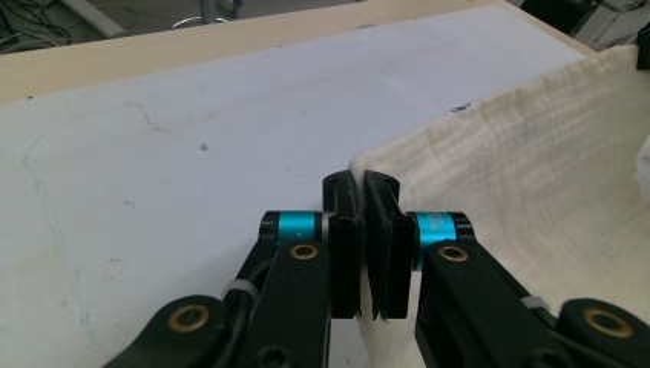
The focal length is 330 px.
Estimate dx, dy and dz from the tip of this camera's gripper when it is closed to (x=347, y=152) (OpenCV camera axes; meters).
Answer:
(0.007, -0.031, 0.135)

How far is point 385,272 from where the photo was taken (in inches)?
3.19

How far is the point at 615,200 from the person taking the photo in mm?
253

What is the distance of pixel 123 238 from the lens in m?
0.176

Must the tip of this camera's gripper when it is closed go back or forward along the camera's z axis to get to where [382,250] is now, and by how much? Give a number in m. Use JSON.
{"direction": "back", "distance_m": 0.031}

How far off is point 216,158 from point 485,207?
17.5 cm

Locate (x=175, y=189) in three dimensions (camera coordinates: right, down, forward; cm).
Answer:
(-9.0, 0.3, 20.1)

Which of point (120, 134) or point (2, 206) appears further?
point (120, 134)

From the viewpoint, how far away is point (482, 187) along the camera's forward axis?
0.200 m

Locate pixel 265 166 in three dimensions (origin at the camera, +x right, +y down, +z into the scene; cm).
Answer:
(-4.0, -1.2, 22.5)

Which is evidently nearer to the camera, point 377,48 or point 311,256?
point 311,256

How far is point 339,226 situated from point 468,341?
0.123ft

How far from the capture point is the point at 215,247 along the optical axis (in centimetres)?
18.2

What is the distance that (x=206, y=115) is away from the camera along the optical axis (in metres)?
0.244

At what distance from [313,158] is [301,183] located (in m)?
0.025

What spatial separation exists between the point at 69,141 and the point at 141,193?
0.063 m

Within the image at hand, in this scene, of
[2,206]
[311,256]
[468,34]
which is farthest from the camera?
[468,34]

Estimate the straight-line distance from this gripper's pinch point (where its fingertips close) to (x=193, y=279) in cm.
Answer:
10.3

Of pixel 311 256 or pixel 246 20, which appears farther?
pixel 246 20

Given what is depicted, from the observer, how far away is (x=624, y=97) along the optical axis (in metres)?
0.230

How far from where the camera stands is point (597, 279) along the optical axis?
217 millimetres

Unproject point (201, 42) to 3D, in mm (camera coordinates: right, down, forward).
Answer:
(-116, -134, 312)

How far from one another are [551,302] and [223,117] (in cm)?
24.9

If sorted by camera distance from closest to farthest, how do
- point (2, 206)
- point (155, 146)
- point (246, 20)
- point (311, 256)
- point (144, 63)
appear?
point (311, 256)
point (2, 206)
point (155, 146)
point (144, 63)
point (246, 20)

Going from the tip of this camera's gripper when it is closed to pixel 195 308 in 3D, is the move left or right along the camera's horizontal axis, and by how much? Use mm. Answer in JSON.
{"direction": "left", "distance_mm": 32}

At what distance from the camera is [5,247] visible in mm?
162

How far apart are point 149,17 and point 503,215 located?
1598 millimetres
